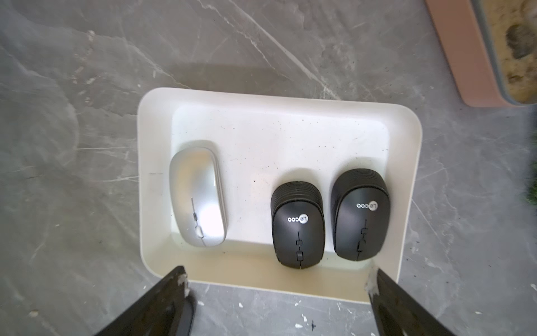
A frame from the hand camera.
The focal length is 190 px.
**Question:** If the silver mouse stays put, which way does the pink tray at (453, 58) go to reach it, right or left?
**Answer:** left

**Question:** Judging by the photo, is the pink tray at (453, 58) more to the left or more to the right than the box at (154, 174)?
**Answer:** right

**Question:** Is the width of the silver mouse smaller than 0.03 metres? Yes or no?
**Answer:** no

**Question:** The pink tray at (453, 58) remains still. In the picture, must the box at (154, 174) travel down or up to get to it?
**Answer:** up

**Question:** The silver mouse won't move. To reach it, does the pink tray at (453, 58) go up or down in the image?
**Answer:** down

